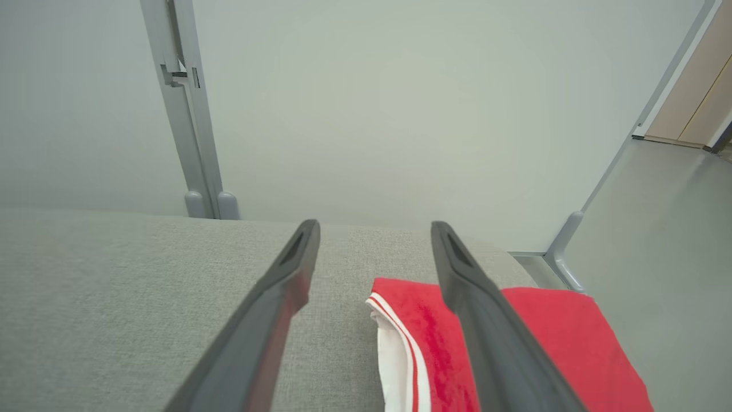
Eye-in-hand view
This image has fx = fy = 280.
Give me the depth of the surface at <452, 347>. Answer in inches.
7.7

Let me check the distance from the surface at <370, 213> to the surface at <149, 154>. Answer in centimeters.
50.6

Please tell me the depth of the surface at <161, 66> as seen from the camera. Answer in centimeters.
50.1

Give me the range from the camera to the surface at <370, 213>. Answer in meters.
0.729

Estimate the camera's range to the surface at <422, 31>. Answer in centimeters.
51.8

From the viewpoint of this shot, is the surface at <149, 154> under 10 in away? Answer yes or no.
No.

